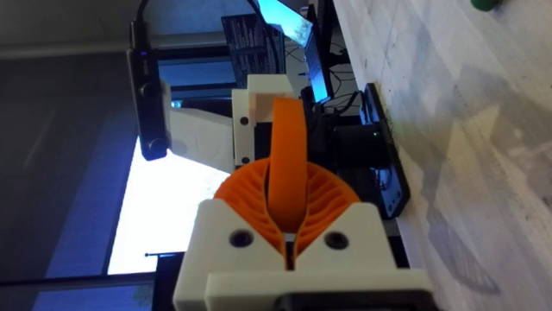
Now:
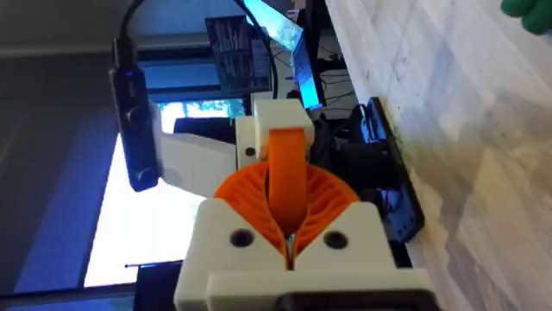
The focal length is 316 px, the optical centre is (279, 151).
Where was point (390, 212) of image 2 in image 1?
[382, 190]
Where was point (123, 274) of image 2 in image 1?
[144, 263]
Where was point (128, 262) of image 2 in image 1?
[148, 251]
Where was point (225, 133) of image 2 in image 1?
[225, 108]
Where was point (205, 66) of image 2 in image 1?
[222, 65]
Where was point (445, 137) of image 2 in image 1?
[424, 113]
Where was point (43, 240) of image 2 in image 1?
[70, 230]
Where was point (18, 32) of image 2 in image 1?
[47, 34]
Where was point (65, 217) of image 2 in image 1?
[90, 209]
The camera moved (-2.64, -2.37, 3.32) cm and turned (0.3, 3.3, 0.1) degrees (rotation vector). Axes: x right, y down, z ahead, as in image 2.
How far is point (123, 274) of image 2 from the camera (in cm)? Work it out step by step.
In image 1: (144, 263)
Lens distortion: small
Corrected for the turn = (144, 263) rotated by (-0.3, -3.3, -0.1) degrees = (122, 268)
Shift in y = 268 - 274 = -6 px, too small to triangulate
Depth by eye ≈ 235.4 cm
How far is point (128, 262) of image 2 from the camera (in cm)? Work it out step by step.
In image 1: (148, 251)
Lens distortion: small
Corrected for the turn = (148, 251) rotated by (-0.3, -3.3, -0.1) degrees = (126, 256)
Shift in y = 256 - 262 = -6 px, too small to triangulate
Depth by eye ≈ 240.9 cm
